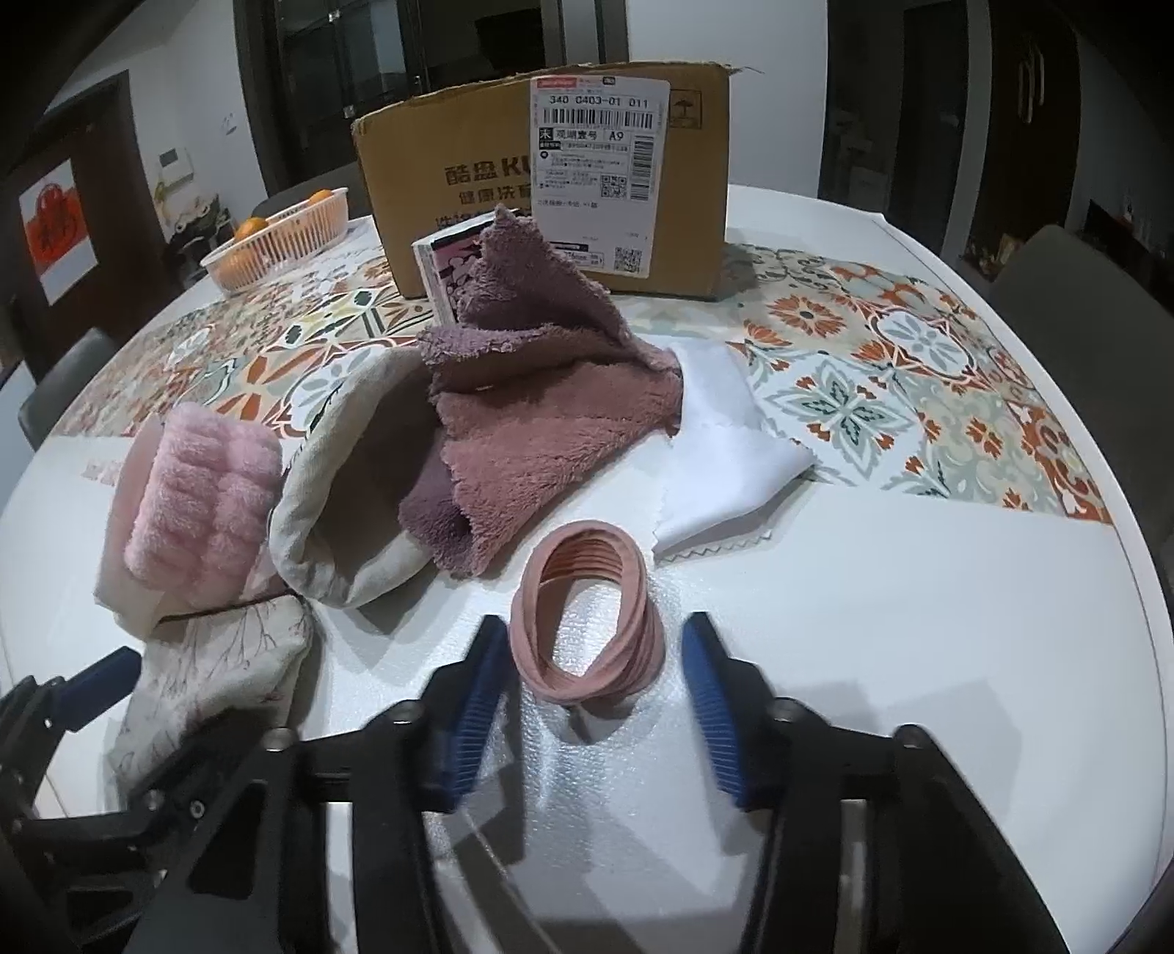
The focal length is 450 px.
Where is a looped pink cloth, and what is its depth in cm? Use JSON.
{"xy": [585, 548], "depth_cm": 13.0}
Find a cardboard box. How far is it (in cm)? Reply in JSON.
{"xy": [442, 157], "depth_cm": 20.0}
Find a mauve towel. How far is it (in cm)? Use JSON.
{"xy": [544, 382], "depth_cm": 16.5}
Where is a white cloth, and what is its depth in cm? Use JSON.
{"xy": [727, 468], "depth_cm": 14.2}
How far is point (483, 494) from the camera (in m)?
0.14
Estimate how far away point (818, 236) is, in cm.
36.4
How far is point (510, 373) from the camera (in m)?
0.16
